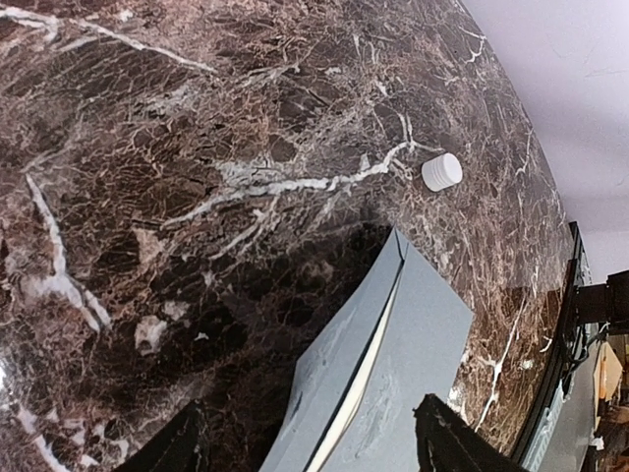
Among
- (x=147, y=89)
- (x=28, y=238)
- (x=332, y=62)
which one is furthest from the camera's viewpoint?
(x=332, y=62)

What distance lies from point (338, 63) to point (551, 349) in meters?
0.440

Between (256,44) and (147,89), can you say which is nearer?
(147,89)

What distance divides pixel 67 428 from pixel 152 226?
0.304 feet

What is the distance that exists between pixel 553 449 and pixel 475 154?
1.493 feet

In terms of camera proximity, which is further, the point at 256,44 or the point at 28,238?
the point at 256,44

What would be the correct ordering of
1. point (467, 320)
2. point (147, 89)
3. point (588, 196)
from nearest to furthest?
point (147, 89) → point (467, 320) → point (588, 196)

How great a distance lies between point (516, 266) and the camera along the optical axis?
31.3 cm

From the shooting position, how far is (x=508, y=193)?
0.335 metres

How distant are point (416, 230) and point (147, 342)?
0.179m

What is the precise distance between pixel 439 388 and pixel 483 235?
0.146 meters

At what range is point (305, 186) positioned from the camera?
0.178 meters

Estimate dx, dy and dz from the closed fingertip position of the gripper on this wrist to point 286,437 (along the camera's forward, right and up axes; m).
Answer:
(0.051, -0.012, -0.042)

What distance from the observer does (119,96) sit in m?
0.130

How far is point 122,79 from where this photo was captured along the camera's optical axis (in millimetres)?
132

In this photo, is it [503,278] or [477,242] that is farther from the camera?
[503,278]

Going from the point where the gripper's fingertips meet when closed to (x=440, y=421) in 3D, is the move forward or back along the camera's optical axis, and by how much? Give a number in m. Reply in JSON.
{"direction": "back", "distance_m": 0.021}

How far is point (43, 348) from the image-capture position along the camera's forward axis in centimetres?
9.8

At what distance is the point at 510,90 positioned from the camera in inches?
17.29

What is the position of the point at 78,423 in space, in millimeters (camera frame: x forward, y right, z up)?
(98, -90, -73)

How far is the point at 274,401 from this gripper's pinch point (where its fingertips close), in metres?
0.061

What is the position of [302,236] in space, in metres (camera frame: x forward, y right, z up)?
(0.172, -0.002, 0.000)

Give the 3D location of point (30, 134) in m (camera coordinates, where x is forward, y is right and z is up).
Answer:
(0.106, -0.117, 0.044)

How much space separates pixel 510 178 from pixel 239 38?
0.335 meters

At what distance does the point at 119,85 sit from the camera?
0.131 m

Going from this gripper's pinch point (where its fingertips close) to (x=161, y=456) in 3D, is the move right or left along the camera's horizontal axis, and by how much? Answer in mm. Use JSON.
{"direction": "left", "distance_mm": 35}

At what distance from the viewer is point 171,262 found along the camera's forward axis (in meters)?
0.134
